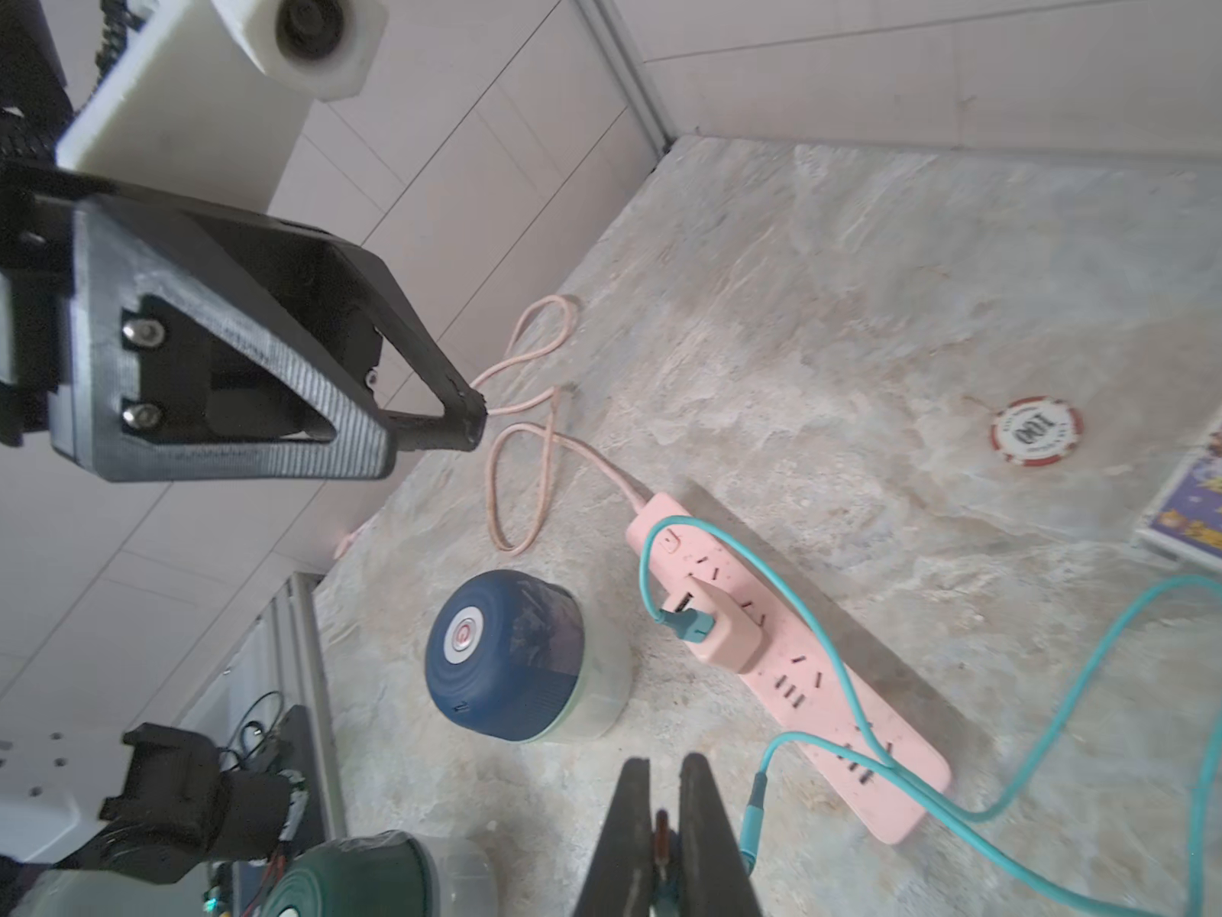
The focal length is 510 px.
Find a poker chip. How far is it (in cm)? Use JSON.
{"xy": [1037, 428], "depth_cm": 28.3}
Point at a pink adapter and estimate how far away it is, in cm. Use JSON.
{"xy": [762, 644], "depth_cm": 28.6}
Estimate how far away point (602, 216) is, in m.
0.72
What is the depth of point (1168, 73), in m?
0.30
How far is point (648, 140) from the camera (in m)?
0.70
